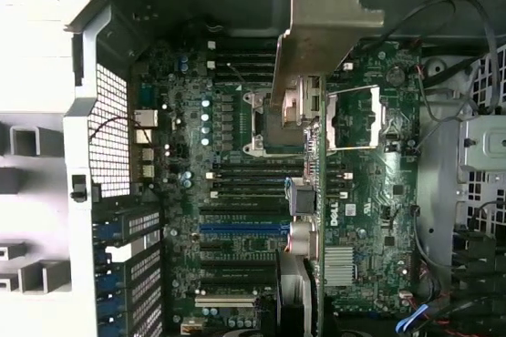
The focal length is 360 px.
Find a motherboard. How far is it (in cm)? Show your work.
Pixel: (223, 156)
Edges: (149, 185), (415, 185)
Apparent size = 415 − 149 = 266 px
True size ≈ 29.4 cm
Distance from the camera = focal length × true size / apparent size = 360 × 29.4 / 266 = 39.8 cm
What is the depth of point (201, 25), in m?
0.357
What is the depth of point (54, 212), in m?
0.415
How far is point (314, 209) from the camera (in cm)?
13.8
